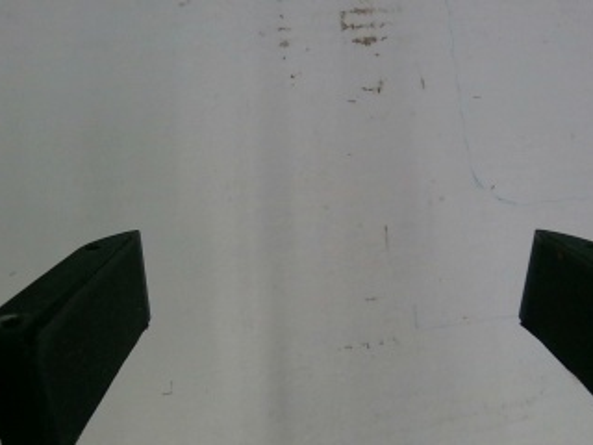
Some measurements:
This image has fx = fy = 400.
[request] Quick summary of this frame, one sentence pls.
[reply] Two dark gripper fingers sit apart at the left and right edges in front of a pale, scuffed surface with brown marks and faint blue lines.
[request] is the spot at pixel column 234, row 342 closer than 6 inches to the camera
[reply] No.
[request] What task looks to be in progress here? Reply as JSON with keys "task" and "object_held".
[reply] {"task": "none evident, open gripper over a marked pale surface", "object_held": null}
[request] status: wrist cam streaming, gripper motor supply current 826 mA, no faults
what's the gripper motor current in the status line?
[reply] 826 mA
[request] Report the depth value at the spot at column 323, row 167.
[reply] 10.0 inches.
